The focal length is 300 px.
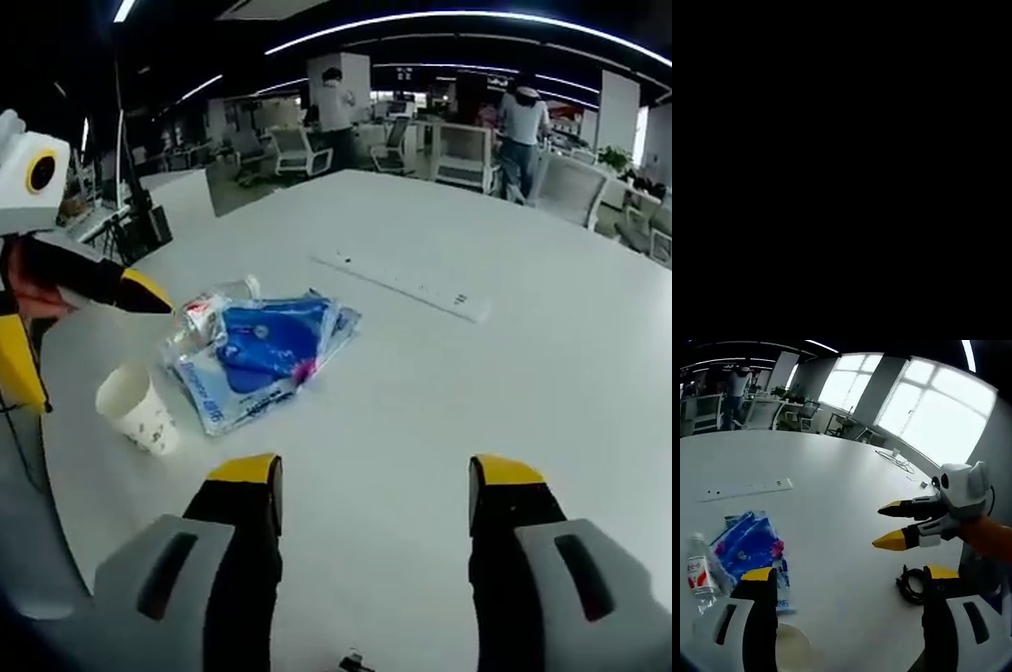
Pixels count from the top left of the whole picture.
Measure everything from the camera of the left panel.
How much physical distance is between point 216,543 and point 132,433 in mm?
221

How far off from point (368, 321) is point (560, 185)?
159.7cm

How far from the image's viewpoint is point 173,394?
1.023ft

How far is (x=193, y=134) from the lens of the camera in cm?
406.5

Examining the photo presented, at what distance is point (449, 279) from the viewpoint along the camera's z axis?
423mm

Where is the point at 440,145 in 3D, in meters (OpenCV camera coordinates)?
(0.810, -1.547, 1.935)

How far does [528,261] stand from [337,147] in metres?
3.154

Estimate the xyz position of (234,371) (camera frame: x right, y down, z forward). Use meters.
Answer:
(-0.113, 0.040, 0.314)

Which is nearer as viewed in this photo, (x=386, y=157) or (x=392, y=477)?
(x=392, y=477)

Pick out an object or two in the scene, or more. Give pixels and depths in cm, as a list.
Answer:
- blue packet [255,358]: 31.6 cm

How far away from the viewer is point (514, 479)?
7.5cm

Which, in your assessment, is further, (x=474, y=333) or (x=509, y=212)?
(x=509, y=212)

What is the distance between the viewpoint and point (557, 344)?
301 millimetres

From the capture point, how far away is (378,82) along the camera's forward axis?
8.822 ft

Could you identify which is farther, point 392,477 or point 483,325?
point 483,325

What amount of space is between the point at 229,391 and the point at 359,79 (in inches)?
235.00

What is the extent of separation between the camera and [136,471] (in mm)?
239

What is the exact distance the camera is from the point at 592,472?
178 millimetres
